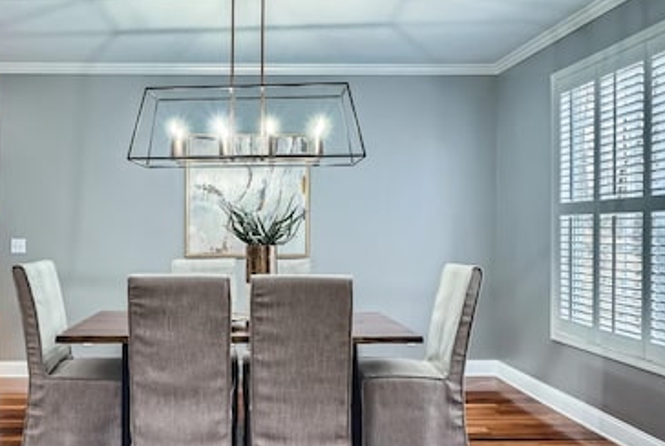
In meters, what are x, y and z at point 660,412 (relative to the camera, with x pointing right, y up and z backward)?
(1.59, -0.93, -3.56)

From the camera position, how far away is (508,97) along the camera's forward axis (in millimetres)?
5438

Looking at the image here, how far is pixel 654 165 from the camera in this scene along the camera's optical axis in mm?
3640

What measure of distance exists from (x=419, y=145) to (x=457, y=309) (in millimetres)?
2308

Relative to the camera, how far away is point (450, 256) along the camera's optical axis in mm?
5530

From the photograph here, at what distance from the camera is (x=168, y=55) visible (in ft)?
16.3

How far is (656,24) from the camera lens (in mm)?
3667

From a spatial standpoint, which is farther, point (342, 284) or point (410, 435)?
point (410, 435)

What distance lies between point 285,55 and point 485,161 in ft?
5.86

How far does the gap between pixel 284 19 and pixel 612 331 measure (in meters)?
2.62

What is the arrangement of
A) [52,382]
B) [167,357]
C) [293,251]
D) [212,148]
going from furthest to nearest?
[293,251] → [212,148] → [52,382] → [167,357]

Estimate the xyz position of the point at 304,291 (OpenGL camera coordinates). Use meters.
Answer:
(-0.11, -0.26, -2.63)

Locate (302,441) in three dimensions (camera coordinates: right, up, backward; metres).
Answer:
(-0.12, -0.87, -2.71)

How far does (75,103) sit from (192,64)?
96 centimetres

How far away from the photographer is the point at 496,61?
5453 mm

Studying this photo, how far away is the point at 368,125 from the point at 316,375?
3.12 metres

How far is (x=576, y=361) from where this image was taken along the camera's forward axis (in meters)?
4.39

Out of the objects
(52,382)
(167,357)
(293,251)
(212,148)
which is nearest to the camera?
(167,357)

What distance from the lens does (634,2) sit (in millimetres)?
3888

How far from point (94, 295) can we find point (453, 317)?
2.92m

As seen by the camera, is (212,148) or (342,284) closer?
(342,284)

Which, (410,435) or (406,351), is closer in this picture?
(410,435)

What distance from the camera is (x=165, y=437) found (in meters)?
2.63
